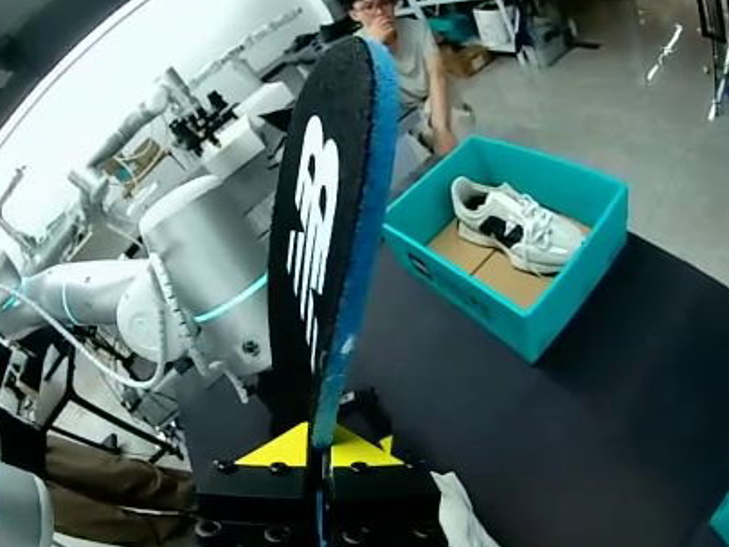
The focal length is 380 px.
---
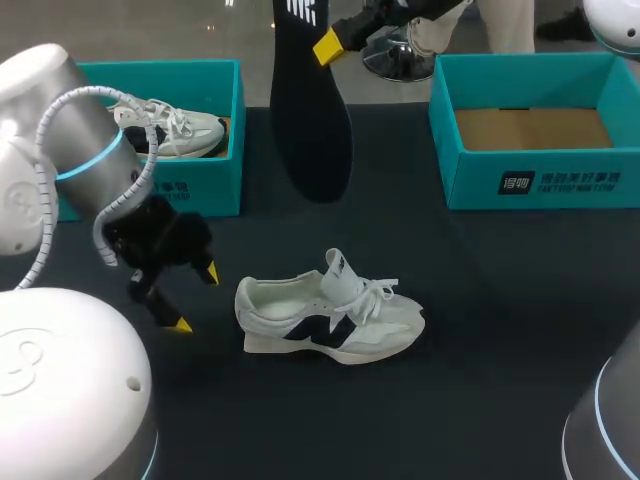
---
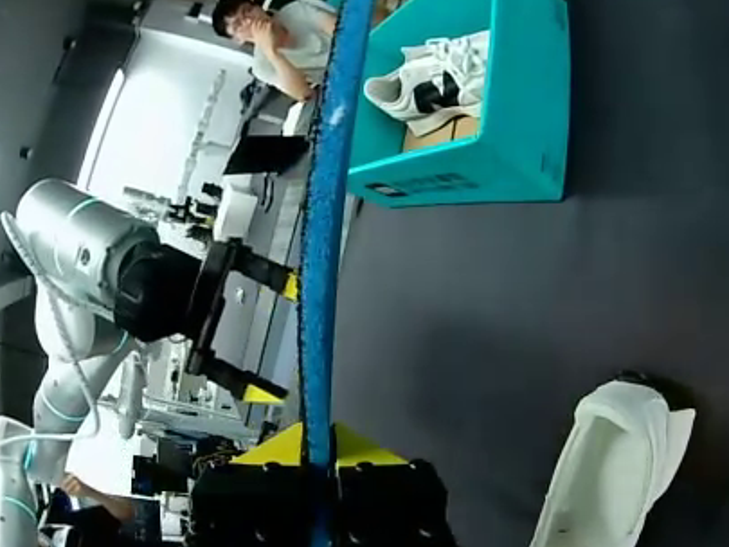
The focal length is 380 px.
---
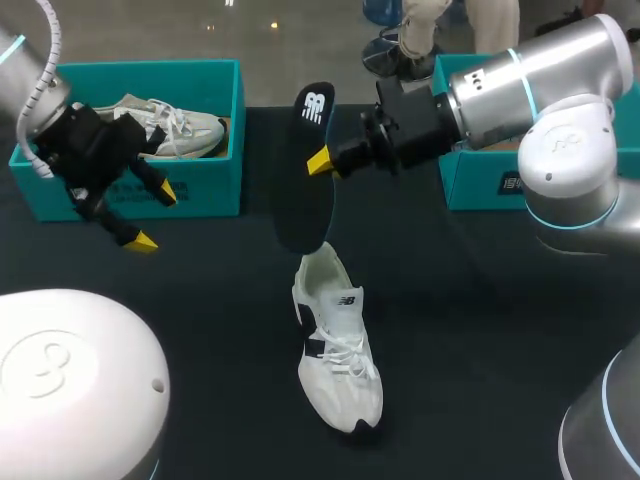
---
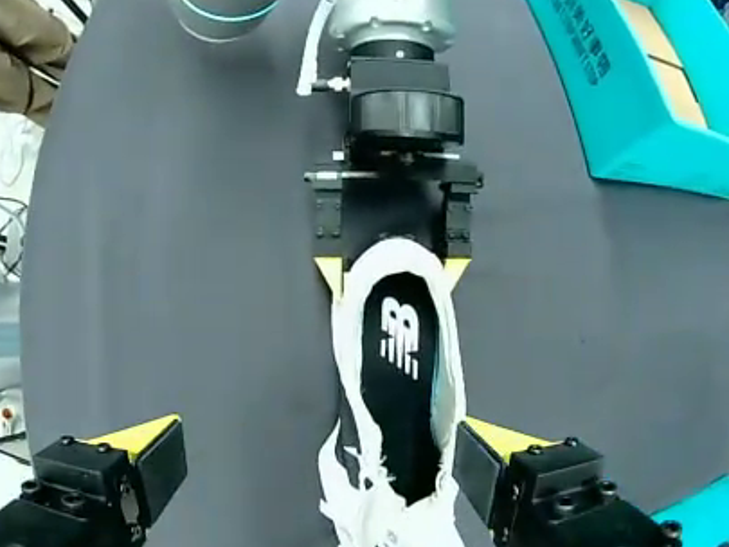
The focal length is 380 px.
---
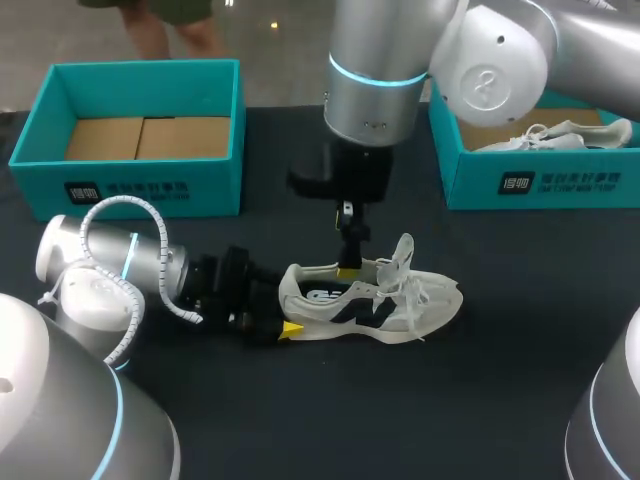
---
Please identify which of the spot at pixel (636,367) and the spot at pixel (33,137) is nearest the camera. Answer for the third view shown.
the spot at pixel (636,367)
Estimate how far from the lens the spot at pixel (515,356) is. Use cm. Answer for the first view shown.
approximately 56.3 centimeters
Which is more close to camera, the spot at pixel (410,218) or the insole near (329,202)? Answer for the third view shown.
the insole near (329,202)
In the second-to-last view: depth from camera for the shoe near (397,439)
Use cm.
approximately 25.8 centimeters
